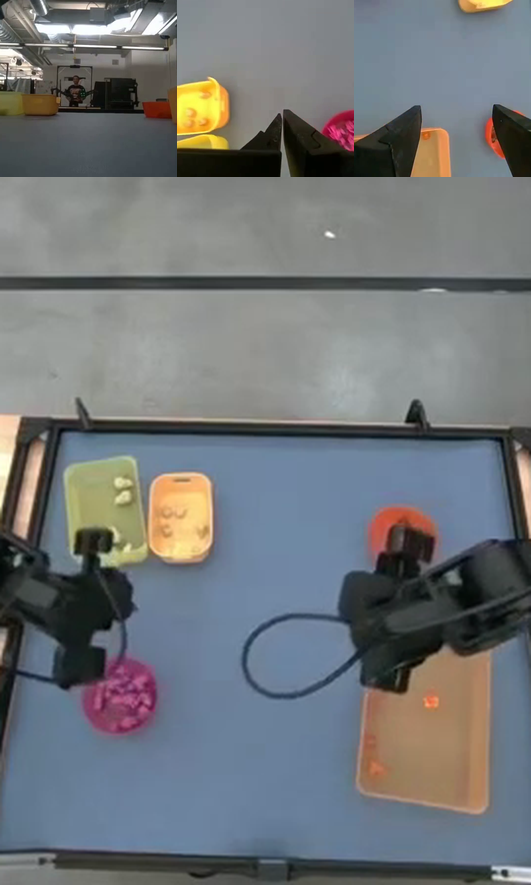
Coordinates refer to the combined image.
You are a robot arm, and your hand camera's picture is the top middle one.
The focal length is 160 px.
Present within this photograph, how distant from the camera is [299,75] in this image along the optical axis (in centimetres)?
32.4

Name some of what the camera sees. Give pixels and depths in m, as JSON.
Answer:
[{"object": "orange tray", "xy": [190, 108], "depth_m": 0.368}]

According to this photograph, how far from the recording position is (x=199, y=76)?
38.3cm

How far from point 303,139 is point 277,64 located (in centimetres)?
28.5

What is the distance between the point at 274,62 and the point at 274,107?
0.10 m

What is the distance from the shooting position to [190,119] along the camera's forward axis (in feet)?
1.18

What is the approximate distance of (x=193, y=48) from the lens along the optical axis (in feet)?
1.33

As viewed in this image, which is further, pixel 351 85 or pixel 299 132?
pixel 351 85

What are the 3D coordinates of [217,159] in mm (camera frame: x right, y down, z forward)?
(-11, 16, 35)

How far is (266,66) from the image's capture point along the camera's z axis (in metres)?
0.35

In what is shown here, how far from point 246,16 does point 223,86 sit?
0.589 ft

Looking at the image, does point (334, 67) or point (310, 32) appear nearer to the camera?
point (334, 67)

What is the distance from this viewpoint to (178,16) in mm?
444

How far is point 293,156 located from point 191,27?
45.2cm

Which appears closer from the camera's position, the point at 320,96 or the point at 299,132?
the point at 299,132

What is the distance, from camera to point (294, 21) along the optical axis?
352 mm

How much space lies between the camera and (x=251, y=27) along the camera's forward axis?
1.235 ft

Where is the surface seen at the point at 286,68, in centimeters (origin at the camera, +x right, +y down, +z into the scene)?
(4.3, -4.1, 33.4)
